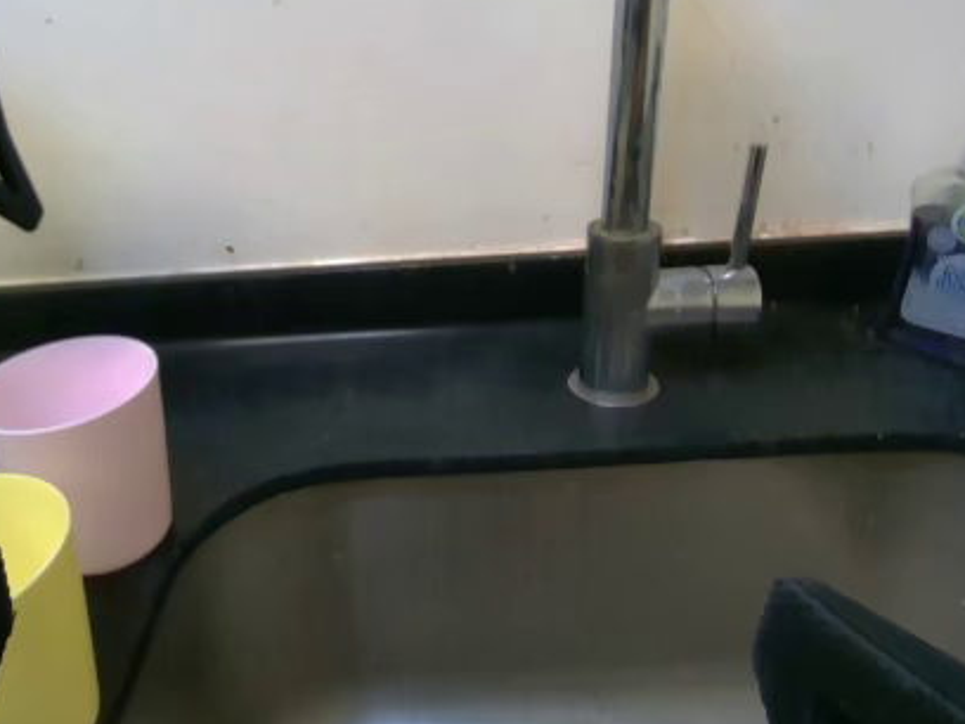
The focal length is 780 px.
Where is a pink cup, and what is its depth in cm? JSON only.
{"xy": [67, 443], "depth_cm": 28.7}
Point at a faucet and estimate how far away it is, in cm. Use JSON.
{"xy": [646, 299], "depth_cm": 39.3}
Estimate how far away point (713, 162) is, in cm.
48.3
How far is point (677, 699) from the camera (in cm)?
28.4
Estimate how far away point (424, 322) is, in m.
0.51
